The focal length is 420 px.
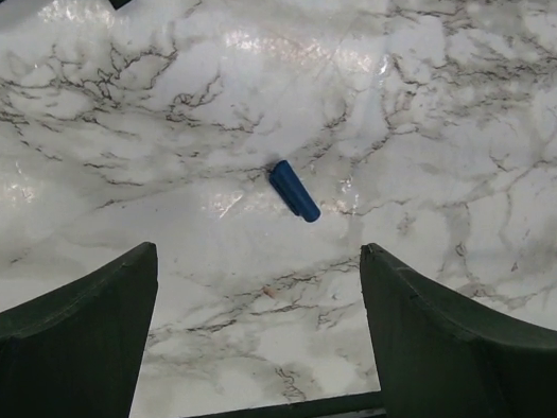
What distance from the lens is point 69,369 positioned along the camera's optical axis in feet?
0.274

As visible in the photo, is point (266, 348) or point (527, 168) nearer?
point (266, 348)

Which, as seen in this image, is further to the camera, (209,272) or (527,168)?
(527,168)

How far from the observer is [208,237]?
0.240m

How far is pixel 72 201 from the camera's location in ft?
0.680

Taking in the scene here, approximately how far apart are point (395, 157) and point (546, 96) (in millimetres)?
136

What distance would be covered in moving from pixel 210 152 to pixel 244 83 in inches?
1.62

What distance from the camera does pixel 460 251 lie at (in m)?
0.320

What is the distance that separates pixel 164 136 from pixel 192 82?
0.031m

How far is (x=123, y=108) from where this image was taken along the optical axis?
0.663 ft

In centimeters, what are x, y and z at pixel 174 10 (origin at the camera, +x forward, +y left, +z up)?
(19.6, 5.0, 9.6)

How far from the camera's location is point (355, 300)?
29.6 centimetres

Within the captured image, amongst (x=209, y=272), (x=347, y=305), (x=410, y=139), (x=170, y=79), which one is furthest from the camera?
(x=347, y=305)

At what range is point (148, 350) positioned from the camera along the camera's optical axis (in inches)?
9.81

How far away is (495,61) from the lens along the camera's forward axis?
0.275m

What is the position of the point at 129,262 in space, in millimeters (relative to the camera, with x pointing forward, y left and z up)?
(118, 42, -15)

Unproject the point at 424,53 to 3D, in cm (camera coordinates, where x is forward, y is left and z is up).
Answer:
(25.3, -9.0, 9.6)

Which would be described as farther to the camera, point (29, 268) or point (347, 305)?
point (347, 305)

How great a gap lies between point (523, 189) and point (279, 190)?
0.683ft

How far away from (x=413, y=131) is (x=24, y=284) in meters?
0.242

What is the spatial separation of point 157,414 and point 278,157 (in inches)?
7.09

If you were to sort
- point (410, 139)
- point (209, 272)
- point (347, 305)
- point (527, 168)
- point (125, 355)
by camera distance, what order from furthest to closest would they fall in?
point (527, 168) → point (347, 305) → point (410, 139) → point (209, 272) → point (125, 355)

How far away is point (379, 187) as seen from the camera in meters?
0.273
